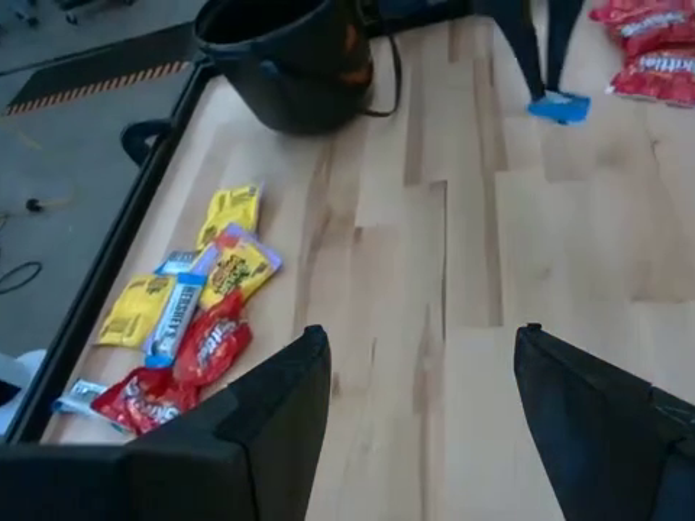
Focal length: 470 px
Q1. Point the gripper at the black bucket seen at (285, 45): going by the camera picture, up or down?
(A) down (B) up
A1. (B) up

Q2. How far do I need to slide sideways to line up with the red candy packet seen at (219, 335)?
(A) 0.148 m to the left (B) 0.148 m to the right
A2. (A) 0.148 m to the left

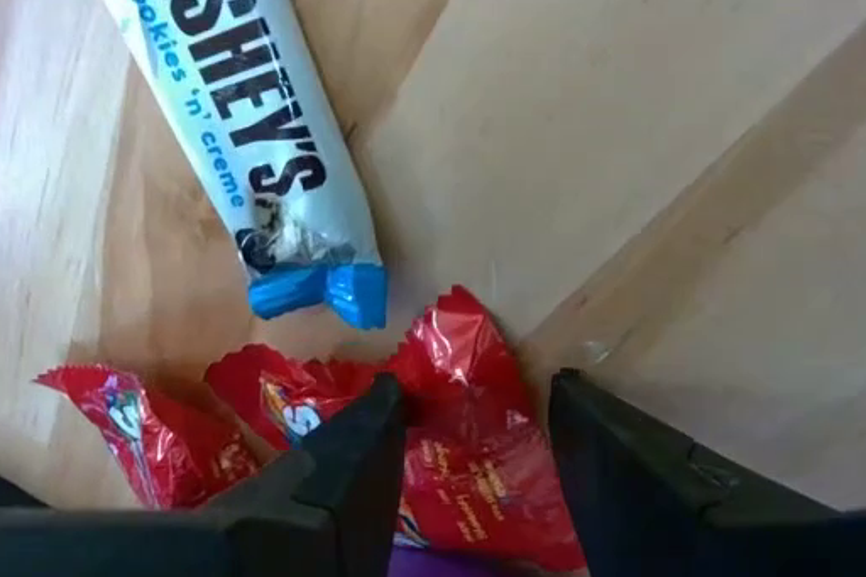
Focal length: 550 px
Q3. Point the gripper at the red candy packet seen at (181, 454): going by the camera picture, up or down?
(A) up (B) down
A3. (B) down

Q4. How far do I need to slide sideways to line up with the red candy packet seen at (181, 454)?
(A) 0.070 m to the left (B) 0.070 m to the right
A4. (A) 0.070 m to the left

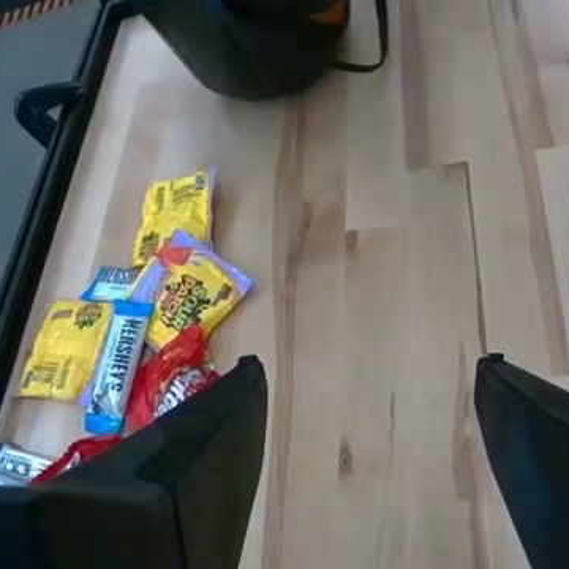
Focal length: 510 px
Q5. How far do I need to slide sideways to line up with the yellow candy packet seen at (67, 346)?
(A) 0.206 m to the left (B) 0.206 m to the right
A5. (A) 0.206 m to the left

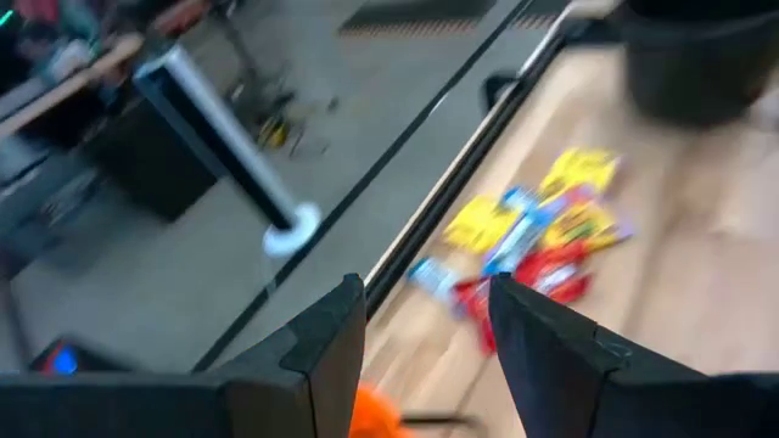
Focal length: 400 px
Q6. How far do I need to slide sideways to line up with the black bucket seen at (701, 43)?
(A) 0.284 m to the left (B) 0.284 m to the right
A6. (B) 0.284 m to the right

